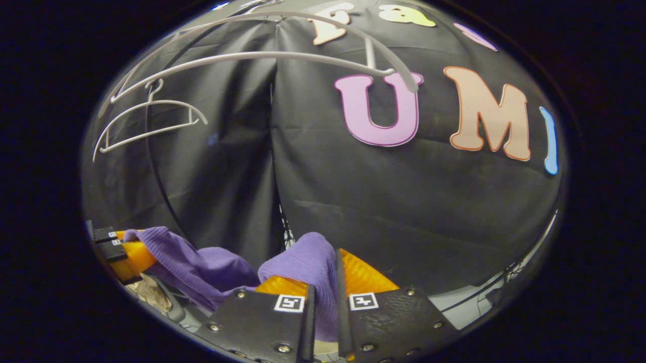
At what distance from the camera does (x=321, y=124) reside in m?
0.604

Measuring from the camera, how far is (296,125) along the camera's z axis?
66.3 centimetres

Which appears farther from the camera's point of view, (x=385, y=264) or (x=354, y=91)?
(x=385, y=264)

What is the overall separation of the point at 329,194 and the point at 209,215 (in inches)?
21.13

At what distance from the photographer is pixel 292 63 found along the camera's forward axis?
55.9 cm

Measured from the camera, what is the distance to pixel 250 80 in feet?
1.705

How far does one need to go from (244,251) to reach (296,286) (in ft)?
2.623

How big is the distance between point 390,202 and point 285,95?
679mm

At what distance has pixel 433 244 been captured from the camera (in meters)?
0.469

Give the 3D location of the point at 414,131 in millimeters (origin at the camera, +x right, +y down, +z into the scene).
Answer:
(282, -180, 426)

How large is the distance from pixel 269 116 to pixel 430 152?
70.0 centimetres

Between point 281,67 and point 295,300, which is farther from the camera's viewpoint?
point 281,67

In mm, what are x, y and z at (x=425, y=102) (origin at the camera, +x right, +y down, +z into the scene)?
(307, -272, 363)

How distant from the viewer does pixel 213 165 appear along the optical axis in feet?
1.661

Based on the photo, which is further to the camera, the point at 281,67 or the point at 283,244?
the point at 283,244

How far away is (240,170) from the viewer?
61.7 centimetres

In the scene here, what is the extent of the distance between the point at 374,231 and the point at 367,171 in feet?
0.924

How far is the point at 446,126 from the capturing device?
0.352 meters

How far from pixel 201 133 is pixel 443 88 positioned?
0.810 metres

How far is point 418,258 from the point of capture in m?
0.519

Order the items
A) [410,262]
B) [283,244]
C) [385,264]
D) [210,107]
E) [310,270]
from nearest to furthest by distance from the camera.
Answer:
[310,270] → [210,107] → [410,262] → [385,264] → [283,244]

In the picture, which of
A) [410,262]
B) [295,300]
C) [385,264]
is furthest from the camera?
[385,264]

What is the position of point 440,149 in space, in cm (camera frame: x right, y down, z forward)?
(35.7, -11.4, 39.2)
